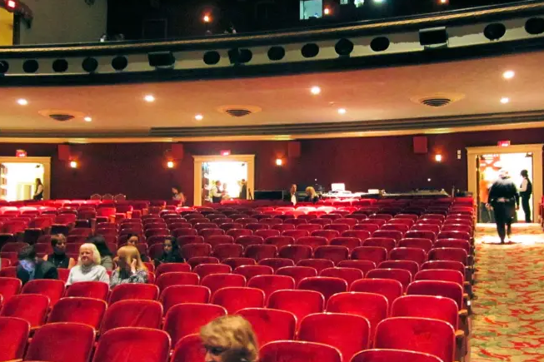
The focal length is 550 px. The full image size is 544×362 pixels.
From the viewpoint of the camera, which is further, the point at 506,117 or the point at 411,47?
the point at 506,117

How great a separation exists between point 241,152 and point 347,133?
139 inches

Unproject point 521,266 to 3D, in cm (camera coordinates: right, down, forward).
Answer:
(342, 117, 738)

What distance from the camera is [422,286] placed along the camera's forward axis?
13.5 feet

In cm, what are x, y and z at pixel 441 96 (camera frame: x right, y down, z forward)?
(356, -176, 1141)

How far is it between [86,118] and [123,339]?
41.4 feet

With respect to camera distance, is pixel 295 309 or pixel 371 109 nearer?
pixel 295 309

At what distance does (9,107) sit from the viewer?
13.2 metres

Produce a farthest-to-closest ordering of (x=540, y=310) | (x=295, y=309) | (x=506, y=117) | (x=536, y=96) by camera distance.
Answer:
1. (x=506, y=117)
2. (x=536, y=96)
3. (x=540, y=310)
4. (x=295, y=309)

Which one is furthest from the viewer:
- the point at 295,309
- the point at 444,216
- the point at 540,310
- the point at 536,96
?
the point at 536,96

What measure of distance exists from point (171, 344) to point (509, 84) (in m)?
9.04

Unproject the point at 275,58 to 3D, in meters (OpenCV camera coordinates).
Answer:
(0.06, -2.18, 9.80)

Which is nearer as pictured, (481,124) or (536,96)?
(536,96)

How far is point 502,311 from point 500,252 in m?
3.51

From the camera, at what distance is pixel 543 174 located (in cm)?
1411

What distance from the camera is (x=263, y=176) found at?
16.9 m

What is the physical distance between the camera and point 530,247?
8773mm

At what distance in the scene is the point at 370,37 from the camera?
30.6 feet

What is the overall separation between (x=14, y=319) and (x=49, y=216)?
7.19m

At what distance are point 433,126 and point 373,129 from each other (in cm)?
161

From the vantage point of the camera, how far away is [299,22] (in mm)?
16038

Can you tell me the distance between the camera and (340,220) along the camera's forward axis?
912cm

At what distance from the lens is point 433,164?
1526 cm
